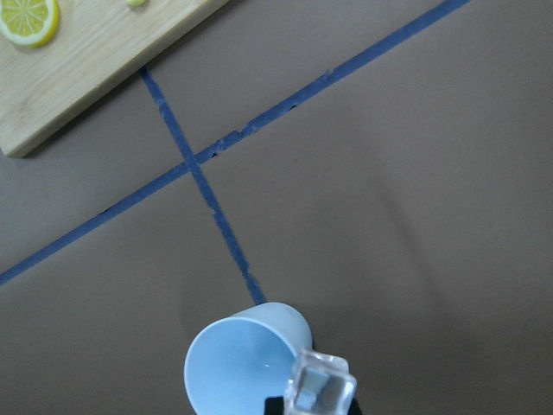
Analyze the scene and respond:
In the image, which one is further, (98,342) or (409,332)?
(98,342)

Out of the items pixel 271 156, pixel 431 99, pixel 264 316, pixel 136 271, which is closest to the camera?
pixel 264 316

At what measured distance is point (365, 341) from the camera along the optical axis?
0.303 meters

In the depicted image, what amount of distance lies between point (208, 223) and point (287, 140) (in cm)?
9.5

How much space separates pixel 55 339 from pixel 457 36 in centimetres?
42.9

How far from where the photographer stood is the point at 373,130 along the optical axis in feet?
0.982

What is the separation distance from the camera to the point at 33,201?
382mm

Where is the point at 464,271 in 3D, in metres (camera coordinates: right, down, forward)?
(0.133, 0.046, 0.284)

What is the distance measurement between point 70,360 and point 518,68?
0.444 m

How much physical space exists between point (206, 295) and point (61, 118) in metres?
0.205

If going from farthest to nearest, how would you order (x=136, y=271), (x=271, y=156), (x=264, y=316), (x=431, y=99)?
1. (x=136, y=271)
2. (x=271, y=156)
3. (x=431, y=99)
4. (x=264, y=316)

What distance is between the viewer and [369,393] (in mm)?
302

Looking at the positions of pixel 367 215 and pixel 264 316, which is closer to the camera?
pixel 264 316

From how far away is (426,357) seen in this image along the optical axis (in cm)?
29.2

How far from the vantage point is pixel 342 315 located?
12.09 inches

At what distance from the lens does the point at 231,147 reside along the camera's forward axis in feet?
1.079

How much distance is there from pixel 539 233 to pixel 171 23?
12.50 inches

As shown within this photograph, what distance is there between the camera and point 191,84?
0.337 m

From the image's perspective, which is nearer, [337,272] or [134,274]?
[337,272]

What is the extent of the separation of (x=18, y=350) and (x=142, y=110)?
0.873ft

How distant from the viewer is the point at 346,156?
305mm

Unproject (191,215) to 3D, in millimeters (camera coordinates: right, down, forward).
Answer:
(-73, 8, 339)

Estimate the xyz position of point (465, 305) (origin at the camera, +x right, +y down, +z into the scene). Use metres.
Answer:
(0.134, 0.071, 0.284)
